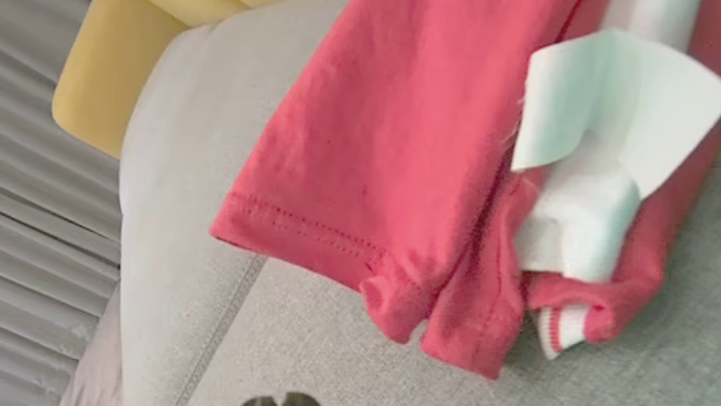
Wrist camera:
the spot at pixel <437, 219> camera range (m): 0.2
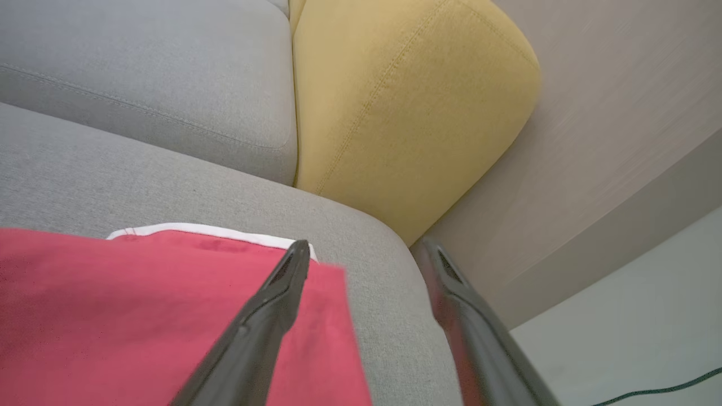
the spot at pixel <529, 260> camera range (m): 0.4
